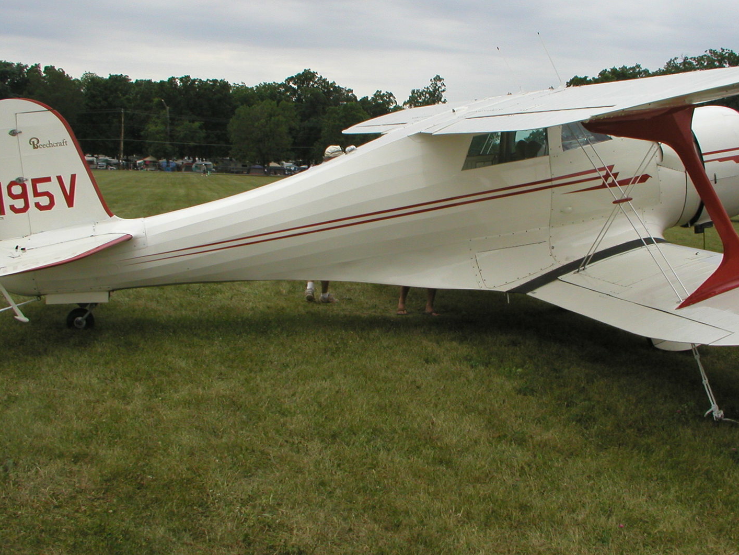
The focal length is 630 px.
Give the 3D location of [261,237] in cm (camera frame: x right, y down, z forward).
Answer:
(-96, -36, 567)

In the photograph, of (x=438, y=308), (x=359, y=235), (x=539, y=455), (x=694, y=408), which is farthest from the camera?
(x=438, y=308)

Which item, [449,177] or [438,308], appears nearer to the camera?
[449,177]

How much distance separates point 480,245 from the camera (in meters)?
6.08

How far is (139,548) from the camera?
3034 millimetres

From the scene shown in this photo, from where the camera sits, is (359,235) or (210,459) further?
(359,235)

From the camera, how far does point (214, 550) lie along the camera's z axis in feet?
9.90

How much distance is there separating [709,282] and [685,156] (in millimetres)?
986

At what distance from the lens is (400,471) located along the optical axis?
3685 millimetres

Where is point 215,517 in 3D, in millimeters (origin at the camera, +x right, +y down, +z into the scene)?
(-765, 1194, 3269)

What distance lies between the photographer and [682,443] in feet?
13.2

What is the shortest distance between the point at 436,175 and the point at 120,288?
2.98 meters

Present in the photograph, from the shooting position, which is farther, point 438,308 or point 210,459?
point 438,308

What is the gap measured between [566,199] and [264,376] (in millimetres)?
3317

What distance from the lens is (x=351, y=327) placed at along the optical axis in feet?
21.5

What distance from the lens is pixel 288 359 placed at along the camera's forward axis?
18.0 feet

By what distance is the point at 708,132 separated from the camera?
647cm

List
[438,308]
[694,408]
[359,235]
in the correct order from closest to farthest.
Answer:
1. [694,408]
2. [359,235]
3. [438,308]

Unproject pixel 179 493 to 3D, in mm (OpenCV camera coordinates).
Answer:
(-999, 1138, 3475)

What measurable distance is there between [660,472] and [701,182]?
2274mm

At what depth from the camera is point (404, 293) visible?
23.7 ft

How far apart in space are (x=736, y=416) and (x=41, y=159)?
5.90 metres

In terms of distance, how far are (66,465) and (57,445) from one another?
246 mm
